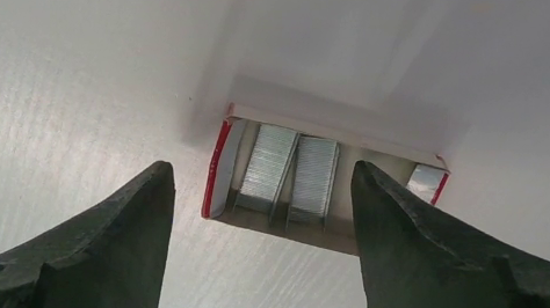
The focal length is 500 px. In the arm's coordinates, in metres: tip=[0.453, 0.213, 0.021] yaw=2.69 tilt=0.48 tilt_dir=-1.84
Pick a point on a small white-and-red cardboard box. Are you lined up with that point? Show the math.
Small white-and-red cardboard box: at (330, 234)
Going straight down, the gripper lands at: (264, 155)
Error right in the image ≈ 0.021 m
Error up in the image ≈ -0.028 m
Image right, in the arm's axes = (cos(yaw), sin(yaw)) = (cos(2.69), sin(2.69)) = (-0.900, 0.436)
Image up, in the arm's axes = (-sin(yaw), cos(yaw)) = (-0.436, -0.900)
Move = error right × image right + error up × image up = 0.021 × (-0.900, 0.436) + (-0.028) × (-0.436, -0.900) = (-0.007, 0.034) m
New position = tip + move = (0.453, 0.213) + (-0.007, 0.034) = (0.446, 0.247) m
Distance to move = √((-0.007)² + 0.034²) = 0.035 m
Lined up (within 0.02 m)? 0.035 ≥ 0.02, so no
